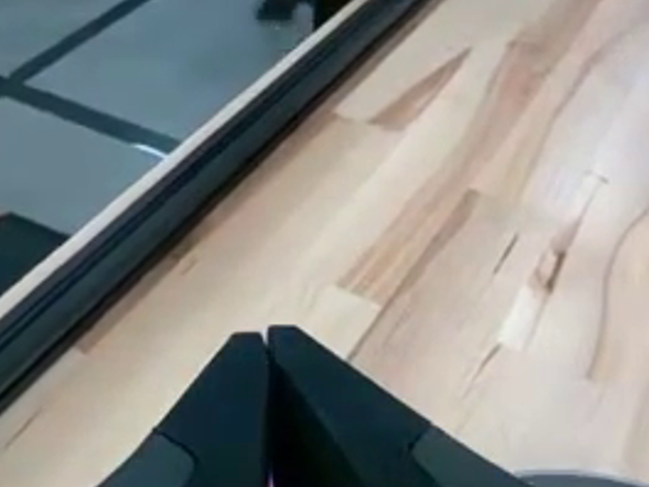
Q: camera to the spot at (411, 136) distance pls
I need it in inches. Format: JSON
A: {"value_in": 16.8}
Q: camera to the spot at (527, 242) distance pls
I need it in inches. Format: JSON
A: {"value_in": 14.5}
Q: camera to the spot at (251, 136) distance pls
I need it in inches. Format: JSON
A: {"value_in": 15.9}
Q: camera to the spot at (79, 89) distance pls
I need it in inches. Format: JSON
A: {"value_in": 81.6}
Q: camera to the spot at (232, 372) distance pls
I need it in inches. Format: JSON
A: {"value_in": 3.5}
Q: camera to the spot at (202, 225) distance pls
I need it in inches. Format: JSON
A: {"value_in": 14.5}
